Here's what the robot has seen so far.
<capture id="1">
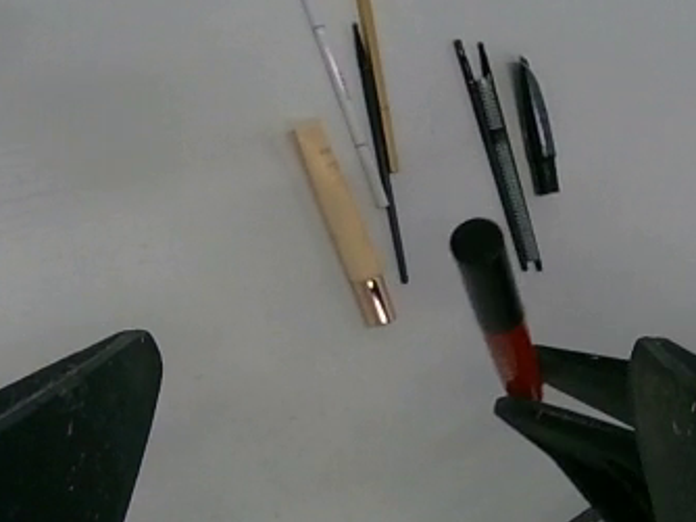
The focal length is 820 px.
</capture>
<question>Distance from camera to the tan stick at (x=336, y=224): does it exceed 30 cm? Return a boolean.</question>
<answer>True</answer>
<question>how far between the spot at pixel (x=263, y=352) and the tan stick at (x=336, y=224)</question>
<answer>Approximately 8.3 cm</answer>
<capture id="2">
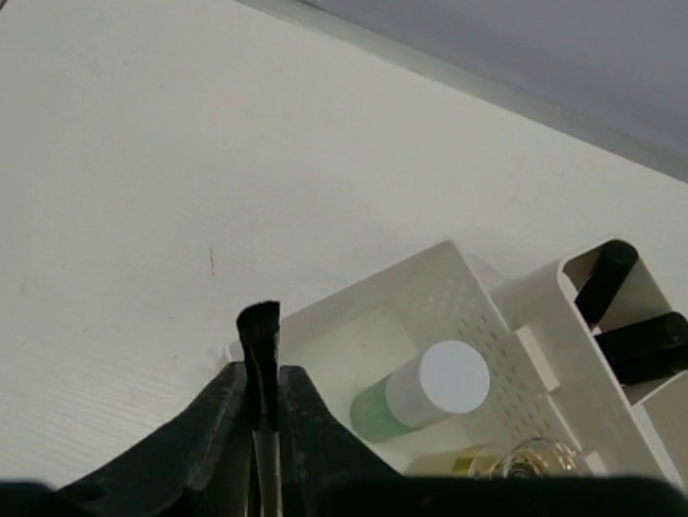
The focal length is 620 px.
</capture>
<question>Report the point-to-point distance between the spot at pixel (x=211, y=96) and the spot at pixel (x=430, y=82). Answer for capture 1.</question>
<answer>Approximately 15.0 cm</answer>
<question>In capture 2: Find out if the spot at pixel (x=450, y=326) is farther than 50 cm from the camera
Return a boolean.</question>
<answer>False</answer>
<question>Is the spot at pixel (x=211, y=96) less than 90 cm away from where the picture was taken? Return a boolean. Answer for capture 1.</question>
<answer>True</answer>
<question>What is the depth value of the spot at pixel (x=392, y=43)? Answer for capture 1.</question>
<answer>Approximately 51.2 cm</answer>
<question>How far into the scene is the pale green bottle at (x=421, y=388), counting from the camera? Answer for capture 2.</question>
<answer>Approximately 24.4 cm</answer>
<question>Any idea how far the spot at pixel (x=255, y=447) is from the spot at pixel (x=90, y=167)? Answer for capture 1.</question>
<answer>Approximately 16.9 cm</answer>
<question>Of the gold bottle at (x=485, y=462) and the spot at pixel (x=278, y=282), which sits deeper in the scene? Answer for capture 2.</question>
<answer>The spot at pixel (x=278, y=282)</answer>
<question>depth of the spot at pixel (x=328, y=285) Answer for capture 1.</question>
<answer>Approximately 47.8 cm</answer>
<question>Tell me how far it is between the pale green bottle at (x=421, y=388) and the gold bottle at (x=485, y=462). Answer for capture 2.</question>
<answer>Approximately 5.1 cm</answer>
